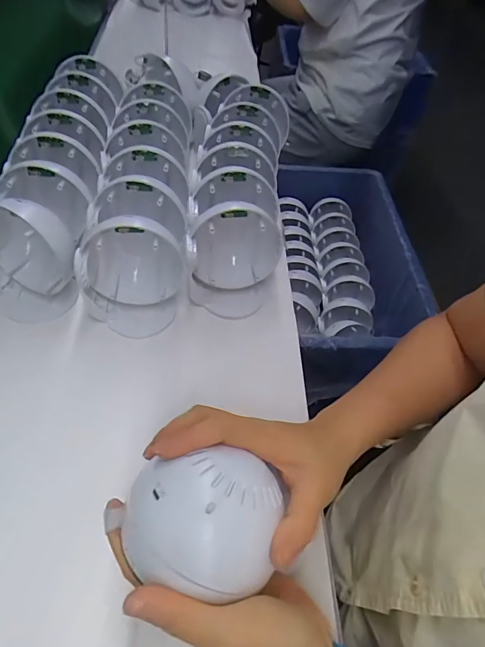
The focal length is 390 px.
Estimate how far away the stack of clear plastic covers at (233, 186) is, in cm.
54.4
